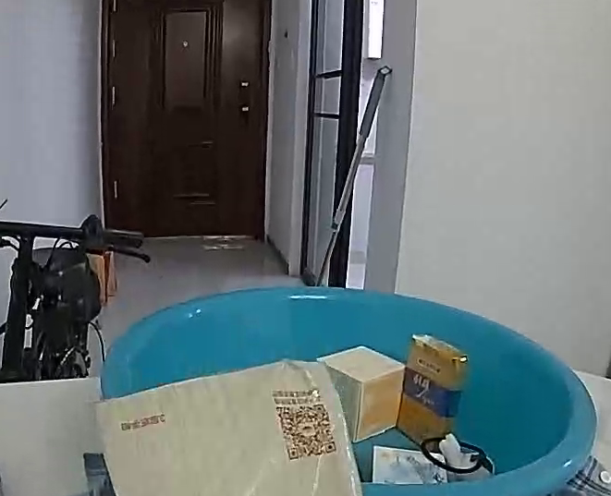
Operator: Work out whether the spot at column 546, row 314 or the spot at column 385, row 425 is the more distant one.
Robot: the spot at column 546, row 314
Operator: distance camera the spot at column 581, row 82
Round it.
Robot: 5 feet
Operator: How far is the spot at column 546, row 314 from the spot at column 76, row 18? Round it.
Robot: 9 feet
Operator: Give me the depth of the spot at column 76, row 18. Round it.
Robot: 9 feet
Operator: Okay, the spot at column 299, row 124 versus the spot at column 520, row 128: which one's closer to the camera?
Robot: the spot at column 520, row 128
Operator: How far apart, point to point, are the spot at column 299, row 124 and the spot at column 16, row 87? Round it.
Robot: 6 feet
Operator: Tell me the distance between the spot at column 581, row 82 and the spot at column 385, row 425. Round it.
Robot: 5 feet
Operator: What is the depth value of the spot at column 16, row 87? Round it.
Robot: 6 feet
